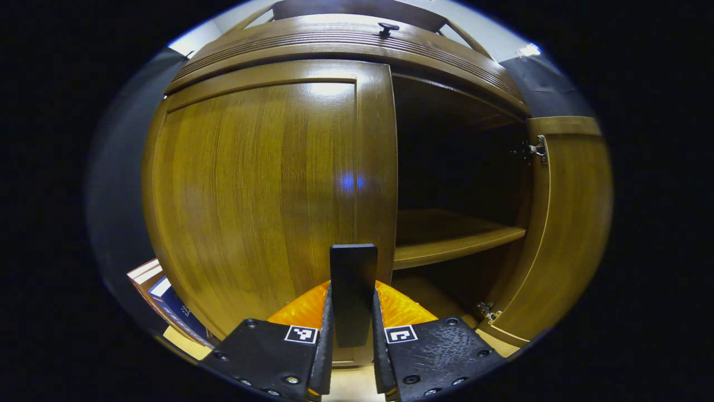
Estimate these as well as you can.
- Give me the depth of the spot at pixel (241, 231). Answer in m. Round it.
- It's roughly 0.12 m from the lens.
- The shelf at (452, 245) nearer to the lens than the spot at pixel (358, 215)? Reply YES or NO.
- NO
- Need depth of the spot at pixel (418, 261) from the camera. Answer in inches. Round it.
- It's 6 in away.
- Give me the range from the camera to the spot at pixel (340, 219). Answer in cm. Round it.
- It's roughly 13 cm from the lens.
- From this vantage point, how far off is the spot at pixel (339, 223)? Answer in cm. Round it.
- Maybe 13 cm.
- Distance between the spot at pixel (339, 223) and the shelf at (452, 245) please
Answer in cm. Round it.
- Roughly 13 cm in a straight line.
